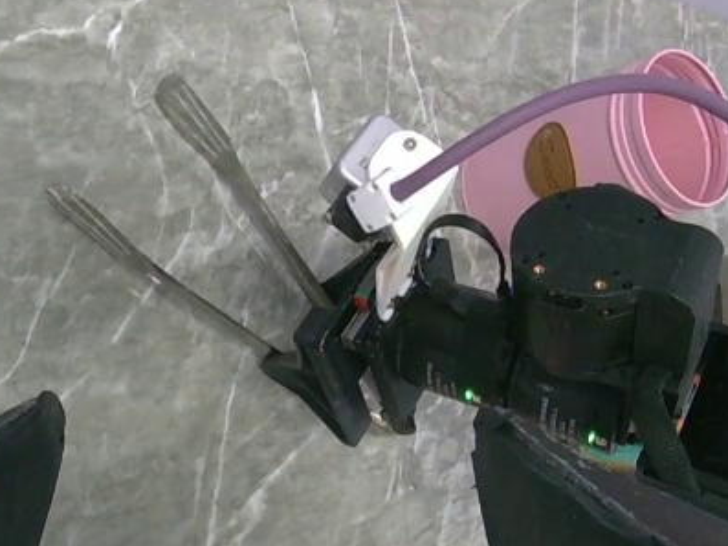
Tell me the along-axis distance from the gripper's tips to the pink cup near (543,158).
Approx. 13in.
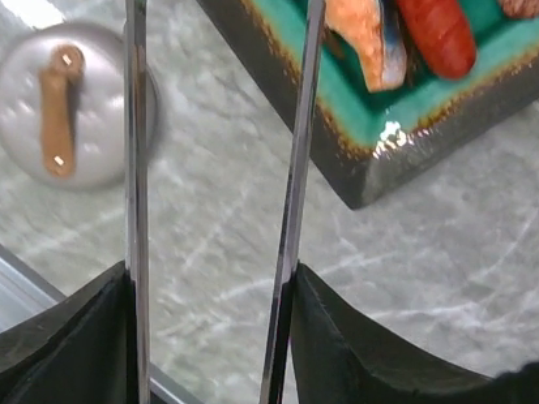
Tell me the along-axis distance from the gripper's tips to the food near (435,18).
Approx. 7in.
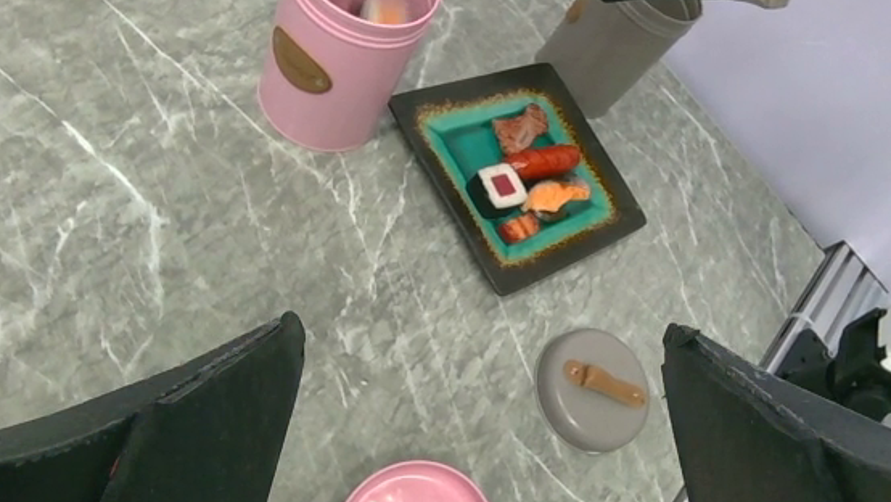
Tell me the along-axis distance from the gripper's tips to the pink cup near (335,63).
Approx. 12in.
